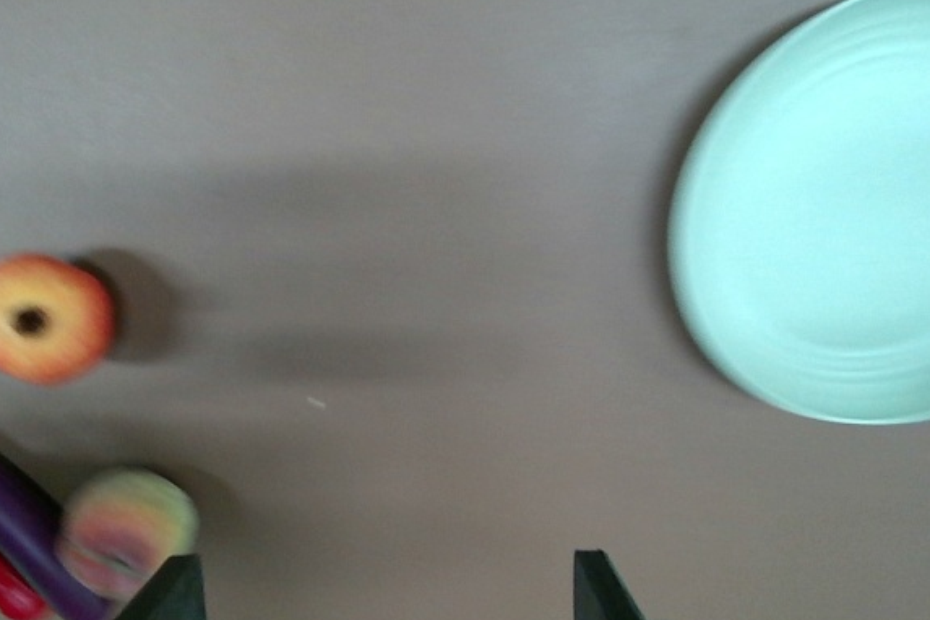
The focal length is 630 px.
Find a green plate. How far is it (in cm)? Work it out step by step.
Position in the image: (807, 226)
Opposite edges: (807, 21), (807, 416)
Apparent size = 416 - 21 = 395 px
Physical size ~ 20.7 cm
Distance from the camera = focal length * physical size / apparent size = 630 * 20.7 / 395 = 33.0 cm
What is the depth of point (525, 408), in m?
0.396
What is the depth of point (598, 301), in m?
0.369
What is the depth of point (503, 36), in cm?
33.2
